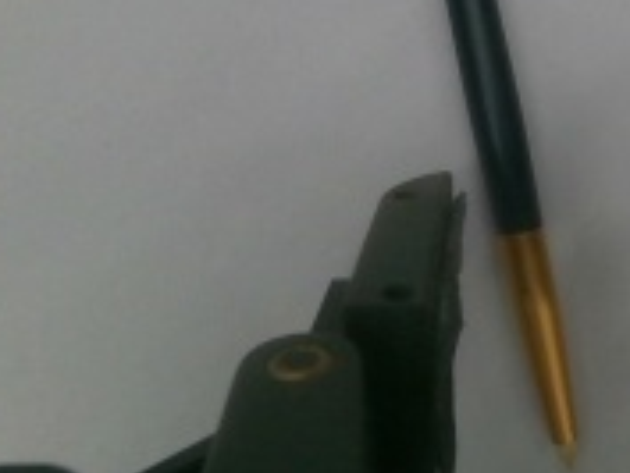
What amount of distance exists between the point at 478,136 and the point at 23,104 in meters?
0.07

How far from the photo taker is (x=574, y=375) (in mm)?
127

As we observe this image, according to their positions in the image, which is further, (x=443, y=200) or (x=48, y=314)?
(x=48, y=314)

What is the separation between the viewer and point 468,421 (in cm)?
13.1

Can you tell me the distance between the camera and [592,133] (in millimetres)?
121

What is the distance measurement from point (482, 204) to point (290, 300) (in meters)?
0.04

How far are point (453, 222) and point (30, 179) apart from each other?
73 millimetres

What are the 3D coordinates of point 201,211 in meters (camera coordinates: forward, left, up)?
(0.130, 0.017, 0.004)

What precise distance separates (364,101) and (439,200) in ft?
0.12

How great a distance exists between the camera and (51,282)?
135 mm

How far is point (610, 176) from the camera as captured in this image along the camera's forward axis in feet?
0.40

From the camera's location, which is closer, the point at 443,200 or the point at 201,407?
the point at 443,200

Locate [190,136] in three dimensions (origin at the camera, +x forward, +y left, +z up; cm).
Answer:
(12.9, 1.9, 1.6)

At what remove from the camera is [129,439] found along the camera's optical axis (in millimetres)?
138

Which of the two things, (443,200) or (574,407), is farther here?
(574,407)

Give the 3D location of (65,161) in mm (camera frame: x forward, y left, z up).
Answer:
(132, 38, 12)

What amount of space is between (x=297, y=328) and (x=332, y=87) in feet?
0.13

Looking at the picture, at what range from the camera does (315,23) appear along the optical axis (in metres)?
0.12

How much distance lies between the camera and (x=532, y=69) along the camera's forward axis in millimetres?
120

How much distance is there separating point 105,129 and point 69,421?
0.05 meters

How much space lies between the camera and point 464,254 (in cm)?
12.6
